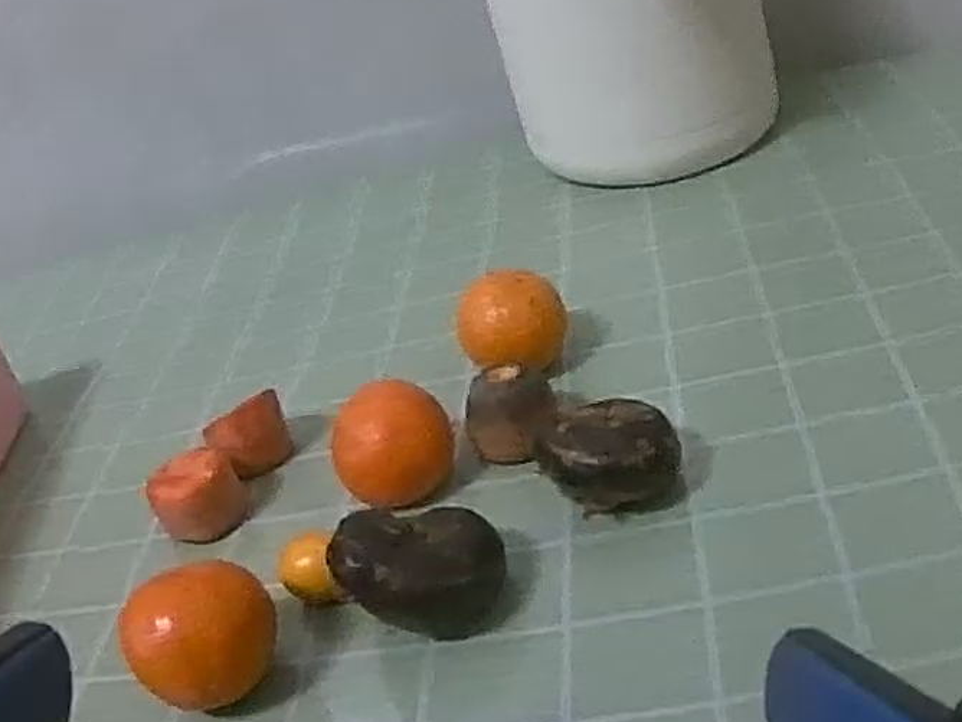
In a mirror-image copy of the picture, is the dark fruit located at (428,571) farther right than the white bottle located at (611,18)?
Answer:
Yes.
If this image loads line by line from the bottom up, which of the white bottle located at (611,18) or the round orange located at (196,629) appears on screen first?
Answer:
The round orange.
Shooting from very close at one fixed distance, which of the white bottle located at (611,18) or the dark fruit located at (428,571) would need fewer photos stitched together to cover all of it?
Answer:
The dark fruit.
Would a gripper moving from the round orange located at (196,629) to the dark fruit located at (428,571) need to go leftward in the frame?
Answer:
No.
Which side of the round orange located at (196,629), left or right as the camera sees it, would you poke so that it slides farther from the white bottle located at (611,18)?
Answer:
Right.
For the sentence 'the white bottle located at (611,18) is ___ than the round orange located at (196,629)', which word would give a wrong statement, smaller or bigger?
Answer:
Smaller.
